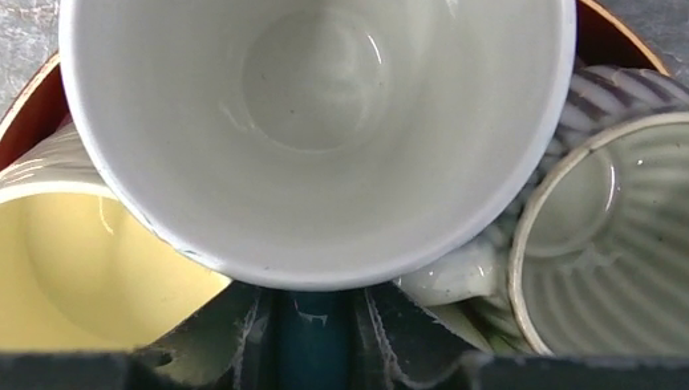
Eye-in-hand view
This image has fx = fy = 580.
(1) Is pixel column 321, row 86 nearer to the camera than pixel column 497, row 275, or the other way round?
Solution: pixel column 321, row 86
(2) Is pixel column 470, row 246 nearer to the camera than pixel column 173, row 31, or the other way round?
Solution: pixel column 173, row 31
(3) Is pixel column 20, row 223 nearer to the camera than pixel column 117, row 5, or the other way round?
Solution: pixel column 117, row 5
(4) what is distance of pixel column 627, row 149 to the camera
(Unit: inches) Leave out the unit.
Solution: 8.6
